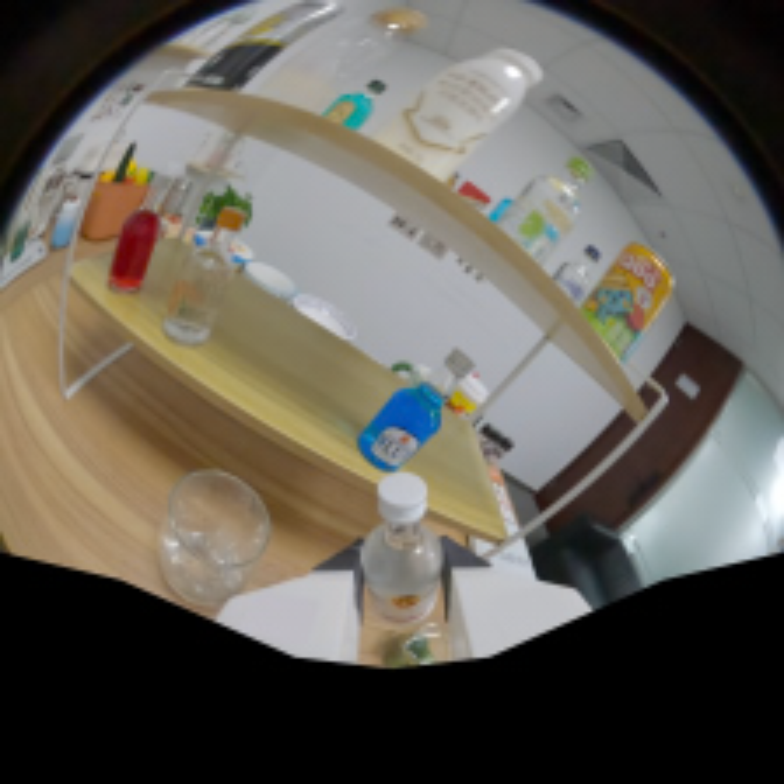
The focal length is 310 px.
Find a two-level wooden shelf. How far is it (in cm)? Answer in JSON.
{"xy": [264, 351], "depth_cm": 23.6}
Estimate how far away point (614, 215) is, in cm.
153.1
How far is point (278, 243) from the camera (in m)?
1.740
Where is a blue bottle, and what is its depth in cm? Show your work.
Position in the image: (404, 428)
Endpoints: (368, 459), (467, 360)
Apparent size = sqrt((467 - 368)^2 + (459 - 360)^2) = 140 px
Real size ≈ 9.7 cm
Distance from the camera = focal length * real size / apparent size = 310 * 9.7 / 140 = 21.5 cm
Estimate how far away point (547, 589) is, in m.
0.067
